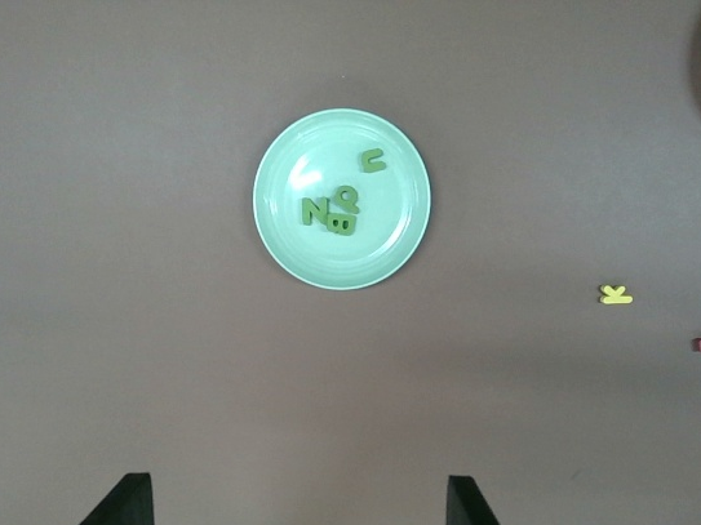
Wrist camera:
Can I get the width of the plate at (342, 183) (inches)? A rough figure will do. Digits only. 8
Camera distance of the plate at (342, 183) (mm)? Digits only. 577
